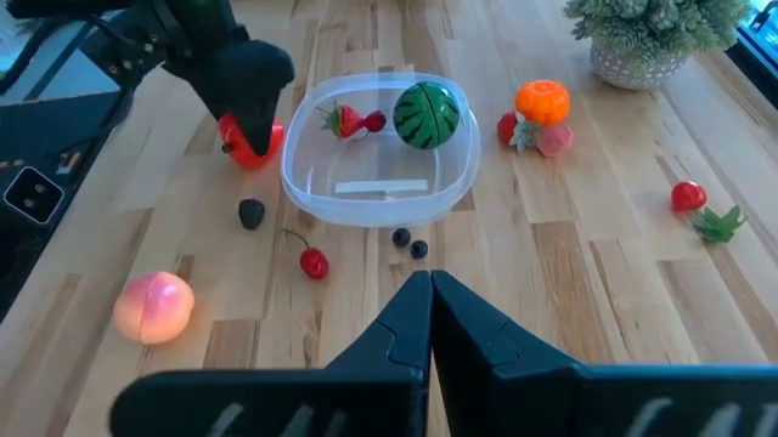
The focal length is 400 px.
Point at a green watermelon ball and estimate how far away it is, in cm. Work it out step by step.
Location: (428, 114)
Edges: (398, 134), (452, 97)
Span in pixels = sqrt((452 - 398)^2 + (134 - 97)^2) = 65 px
True span ≈ 5.8 cm
Distance = focal length * true span / span in pixels = 400 * 5.8 / 65 = 35.7 cm
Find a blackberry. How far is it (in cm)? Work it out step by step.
Location: (253, 213)
Edges: (251, 199), (251, 230)
Span in pixels = 230 - 199 = 31 px
True span ≈ 2.8 cm
Distance = focal length * true span / span in pixels = 400 * 2.8 / 31 = 36.1 cm
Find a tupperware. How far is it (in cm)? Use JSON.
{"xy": [378, 153], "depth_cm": 41.0}
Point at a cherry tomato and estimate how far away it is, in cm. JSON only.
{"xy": [688, 193], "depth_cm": 33.3}
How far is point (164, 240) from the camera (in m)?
0.36
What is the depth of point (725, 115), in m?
0.41
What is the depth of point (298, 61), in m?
0.53
